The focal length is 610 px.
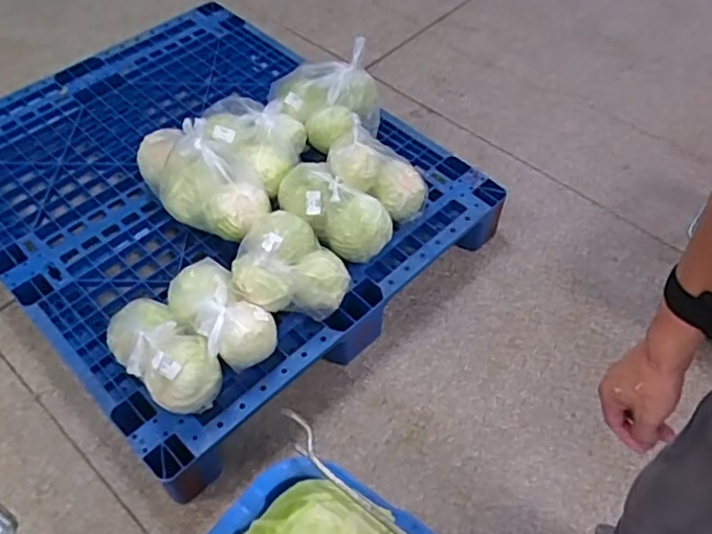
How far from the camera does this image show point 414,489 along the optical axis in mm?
1182

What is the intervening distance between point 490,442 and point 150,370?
2.203 ft

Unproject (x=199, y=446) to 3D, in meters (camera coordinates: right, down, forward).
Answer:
(-0.280, 0.322, 1.097)

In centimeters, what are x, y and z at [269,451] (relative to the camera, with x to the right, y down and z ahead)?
(-17.5, 37.4, 123.9)

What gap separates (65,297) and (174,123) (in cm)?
60.3

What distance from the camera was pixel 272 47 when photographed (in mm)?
1805

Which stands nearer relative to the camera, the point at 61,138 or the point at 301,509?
the point at 301,509

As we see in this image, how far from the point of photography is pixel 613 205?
1577mm

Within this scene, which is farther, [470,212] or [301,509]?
[470,212]

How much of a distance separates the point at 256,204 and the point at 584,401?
0.801 metres

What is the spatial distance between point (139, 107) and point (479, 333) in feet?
3.653

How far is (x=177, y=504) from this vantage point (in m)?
1.168

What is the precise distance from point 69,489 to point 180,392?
360 mm

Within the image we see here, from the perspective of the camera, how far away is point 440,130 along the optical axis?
5.878 ft

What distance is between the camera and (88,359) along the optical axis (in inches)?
47.30

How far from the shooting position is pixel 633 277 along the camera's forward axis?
1.443 meters

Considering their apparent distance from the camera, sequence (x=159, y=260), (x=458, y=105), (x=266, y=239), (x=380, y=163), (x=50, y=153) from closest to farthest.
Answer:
(x=266, y=239), (x=380, y=163), (x=159, y=260), (x=50, y=153), (x=458, y=105)

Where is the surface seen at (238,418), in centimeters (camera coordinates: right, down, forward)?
(-21.6, 27.7, 112.2)

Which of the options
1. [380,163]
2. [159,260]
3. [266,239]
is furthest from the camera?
[159,260]

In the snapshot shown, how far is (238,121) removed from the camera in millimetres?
1406

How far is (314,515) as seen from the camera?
632mm

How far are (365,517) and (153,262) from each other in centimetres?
95.6

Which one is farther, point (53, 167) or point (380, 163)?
point (53, 167)
